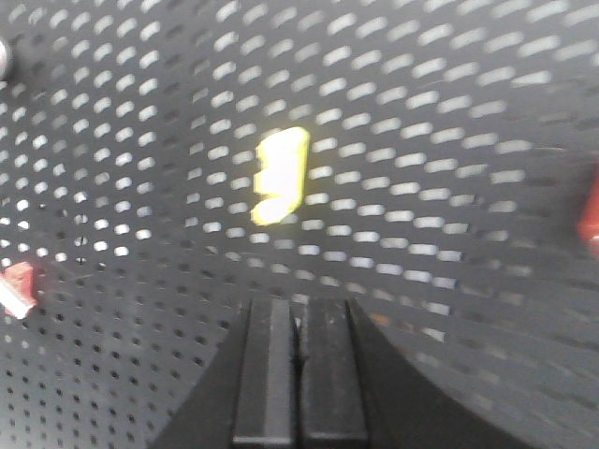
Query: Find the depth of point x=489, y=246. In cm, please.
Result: 23.8 centimetres
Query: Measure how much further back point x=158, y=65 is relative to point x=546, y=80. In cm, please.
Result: 5.9 centimetres
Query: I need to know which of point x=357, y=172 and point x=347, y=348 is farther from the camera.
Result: point x=357, y=172
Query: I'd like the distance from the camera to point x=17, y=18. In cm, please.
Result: 30.2 centimetres
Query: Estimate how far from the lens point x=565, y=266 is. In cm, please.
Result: 23.0 centimetres
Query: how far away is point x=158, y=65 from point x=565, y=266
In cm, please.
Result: 24.9 centimetres
